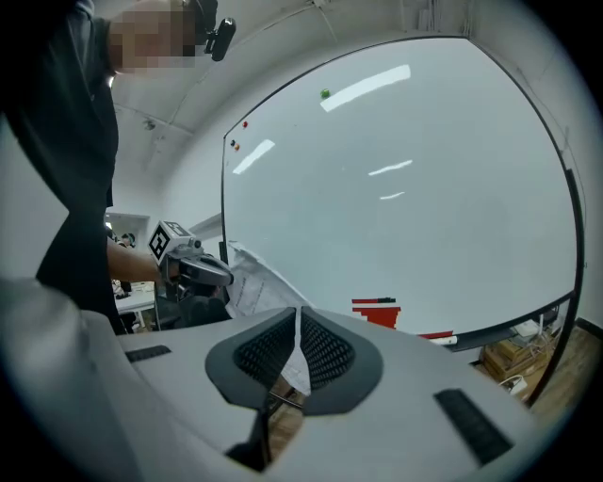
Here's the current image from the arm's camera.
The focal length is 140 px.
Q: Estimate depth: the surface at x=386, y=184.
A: 26.2 cm
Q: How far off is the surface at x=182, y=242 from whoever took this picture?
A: 24.0 cm
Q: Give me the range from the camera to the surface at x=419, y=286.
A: 23.1 cm
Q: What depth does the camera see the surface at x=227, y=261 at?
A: 56.2 cm
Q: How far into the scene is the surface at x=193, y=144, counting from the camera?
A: 159.0 cm
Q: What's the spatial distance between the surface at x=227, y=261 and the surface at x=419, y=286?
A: 64.5 cm
